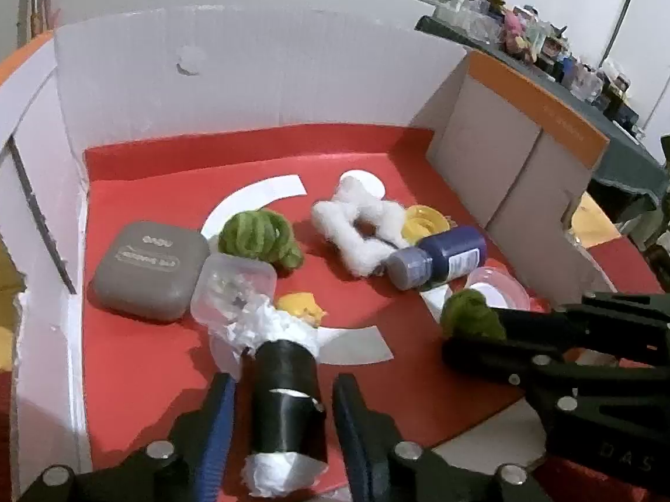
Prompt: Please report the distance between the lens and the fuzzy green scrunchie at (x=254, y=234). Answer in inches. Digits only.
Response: 6.3

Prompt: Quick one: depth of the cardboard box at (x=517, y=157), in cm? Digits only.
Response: 19.0

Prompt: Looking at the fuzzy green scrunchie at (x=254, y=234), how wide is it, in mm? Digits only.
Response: 36

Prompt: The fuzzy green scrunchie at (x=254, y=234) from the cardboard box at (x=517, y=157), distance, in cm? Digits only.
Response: 18.2

